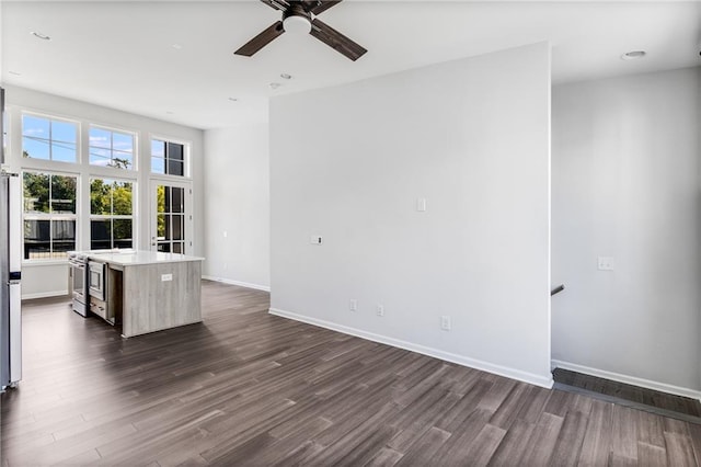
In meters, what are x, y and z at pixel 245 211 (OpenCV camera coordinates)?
(-2.06, -0.44, 7.23)

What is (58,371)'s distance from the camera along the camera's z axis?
3186 mm

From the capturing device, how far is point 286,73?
421 cm

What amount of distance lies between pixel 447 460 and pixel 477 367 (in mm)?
1490

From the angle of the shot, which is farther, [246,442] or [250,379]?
[250,379]

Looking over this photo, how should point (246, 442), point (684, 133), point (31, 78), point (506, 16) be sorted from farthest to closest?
point (31, 78) → point (684, 133) → point (506, 16) → point (246, 442)

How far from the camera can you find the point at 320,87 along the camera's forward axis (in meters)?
4.57

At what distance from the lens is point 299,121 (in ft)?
15.8

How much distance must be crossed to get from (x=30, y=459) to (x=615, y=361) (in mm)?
4916

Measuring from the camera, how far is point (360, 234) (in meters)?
4.29

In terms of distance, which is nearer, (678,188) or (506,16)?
(506,16)

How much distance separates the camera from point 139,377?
10.2ft

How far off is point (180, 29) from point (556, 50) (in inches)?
133

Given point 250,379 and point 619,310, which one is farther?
point 619,310

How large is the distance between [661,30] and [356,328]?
3896 mm

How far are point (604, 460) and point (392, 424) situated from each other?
124 centimetres

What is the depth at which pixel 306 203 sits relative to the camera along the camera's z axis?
4.78 metres

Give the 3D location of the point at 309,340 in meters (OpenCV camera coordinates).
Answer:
(-0.46, 1.20, 4.11)

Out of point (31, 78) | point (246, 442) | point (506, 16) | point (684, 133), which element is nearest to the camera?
point (246, 442)

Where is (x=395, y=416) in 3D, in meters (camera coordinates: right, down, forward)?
(0.32, 1.28, 2.57)

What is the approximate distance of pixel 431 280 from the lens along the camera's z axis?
376 centimetres

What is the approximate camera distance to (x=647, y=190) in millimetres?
3670

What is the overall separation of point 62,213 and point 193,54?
4.09 m
